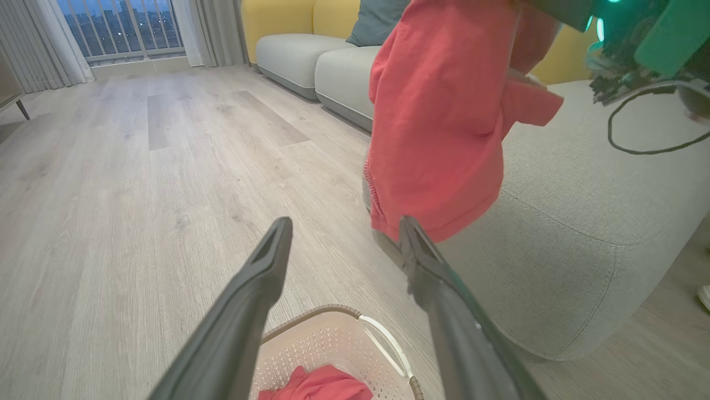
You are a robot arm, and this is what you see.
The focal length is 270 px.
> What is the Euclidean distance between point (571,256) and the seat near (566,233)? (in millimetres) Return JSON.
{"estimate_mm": 30}
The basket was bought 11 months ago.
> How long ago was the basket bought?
The basket was bought 11 months ago.
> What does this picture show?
A gripper's view of a living room, with red fabric held up near a sofa and a basket with more red fabric below.
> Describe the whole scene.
A living room with a pale wood-look floor has a grey and yellow sofa along the right side and a curtained window at the far end. A piece of red fabric hangs from a device at the upper right, and a light-coloured basket with red fabric inside sits at the bottom. Two dark gripper fingers reach in from the lower edge.
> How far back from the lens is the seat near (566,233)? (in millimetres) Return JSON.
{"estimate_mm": 353}
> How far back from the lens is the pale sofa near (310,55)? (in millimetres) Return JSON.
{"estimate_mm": 1781}
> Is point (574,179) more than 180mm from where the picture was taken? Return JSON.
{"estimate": true}
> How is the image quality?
The room is brightly lit and mostly clear, though the nearby gripper fingers look somewhat blurry.
